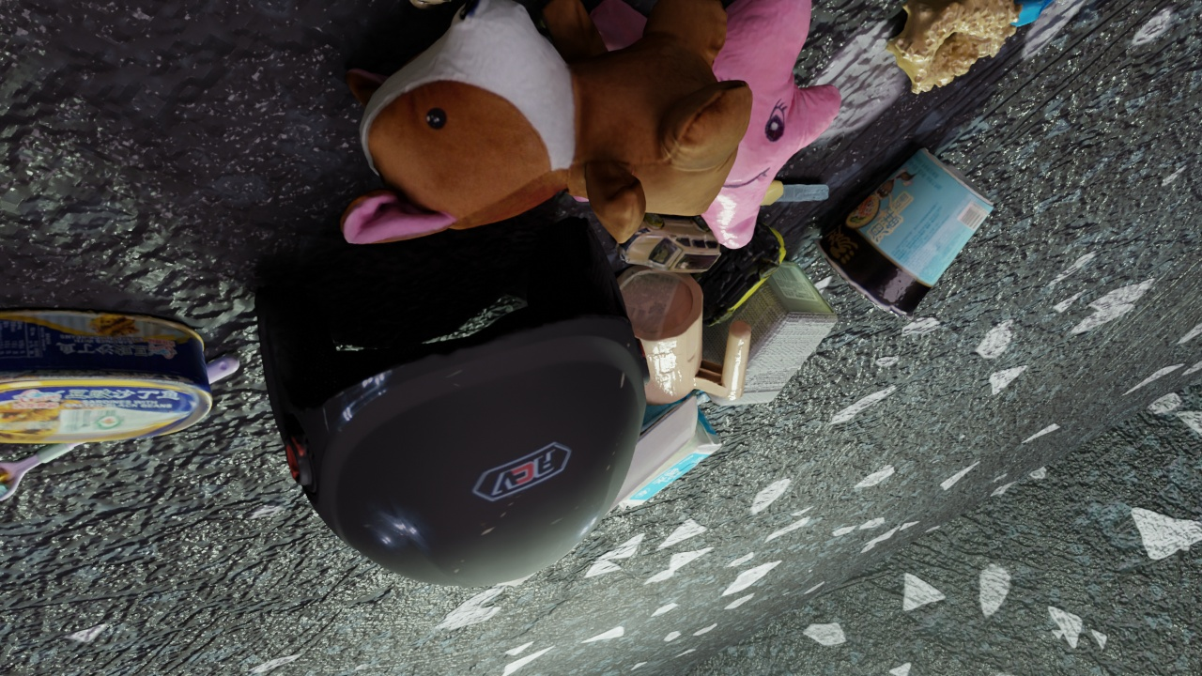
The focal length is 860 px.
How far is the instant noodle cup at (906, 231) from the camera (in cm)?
75.0
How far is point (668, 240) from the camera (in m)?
0.658
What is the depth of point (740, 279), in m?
0.725
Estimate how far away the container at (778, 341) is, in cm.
79.8
